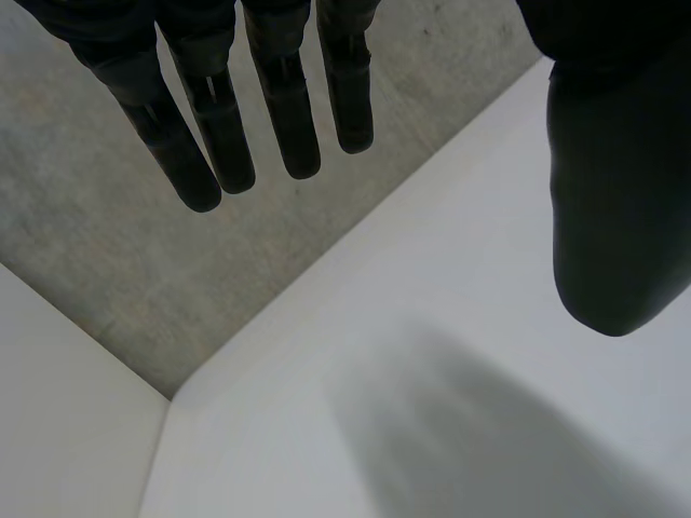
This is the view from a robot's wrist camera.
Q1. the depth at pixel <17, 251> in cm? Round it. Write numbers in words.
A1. Fifty-seven centimetres

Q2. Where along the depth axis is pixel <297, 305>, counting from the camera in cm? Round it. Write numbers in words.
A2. Fifty-six centimetres

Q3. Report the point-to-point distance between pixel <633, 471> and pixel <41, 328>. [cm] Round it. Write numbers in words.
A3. Sixty-one centimetres

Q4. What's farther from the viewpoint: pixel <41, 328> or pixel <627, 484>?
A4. Pixel <41, 328>

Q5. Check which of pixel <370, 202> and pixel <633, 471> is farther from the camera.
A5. Pixel <370, 202>

